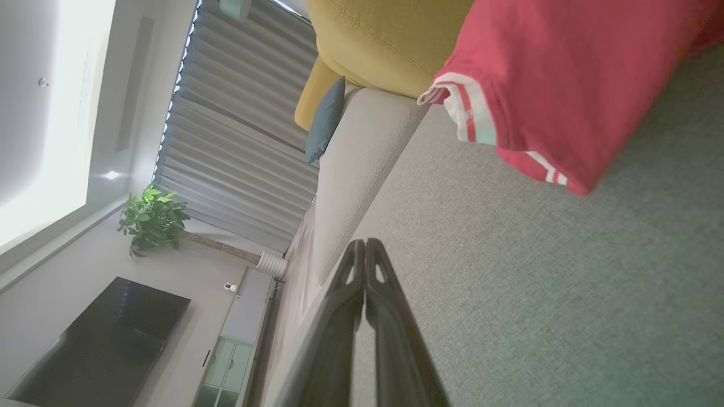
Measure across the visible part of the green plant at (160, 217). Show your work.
True size ≈ 72.1 cm
Opposite edges: (127, 235), (185, 204)
Size in pixels = √((185 - 127)² + (235 - 204)²) = 66 px
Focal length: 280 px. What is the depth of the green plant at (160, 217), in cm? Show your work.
Distance from the camera = focal length · true size / size in pixels = 280 · 72.1 / 66 = 305.9 cm
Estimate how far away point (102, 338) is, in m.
2.159
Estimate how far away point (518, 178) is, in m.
0.194
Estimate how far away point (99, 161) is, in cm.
296.9
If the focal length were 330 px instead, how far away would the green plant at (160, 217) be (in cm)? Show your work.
Distance from the camera = focal length · true size / size in pixels = 330 · 72.1 / 66 = 360.5 cm
